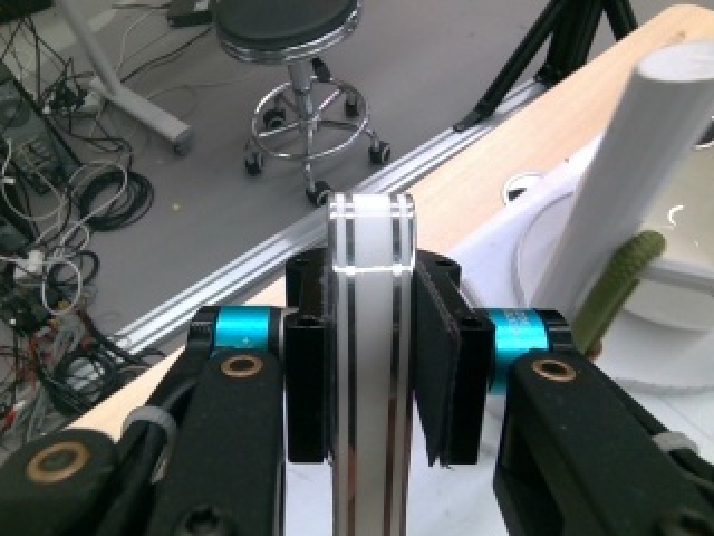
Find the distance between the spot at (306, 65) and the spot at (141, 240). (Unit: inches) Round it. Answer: 24 in or so.
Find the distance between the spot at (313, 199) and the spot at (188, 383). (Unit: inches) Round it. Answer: 47 in or so.
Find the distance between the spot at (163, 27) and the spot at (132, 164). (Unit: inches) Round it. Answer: 29 in or so.
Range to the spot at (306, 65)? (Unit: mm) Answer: Maybe 1114 mm.
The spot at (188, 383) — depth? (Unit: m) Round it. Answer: It's about 0.07 m away.
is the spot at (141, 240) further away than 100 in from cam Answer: nope
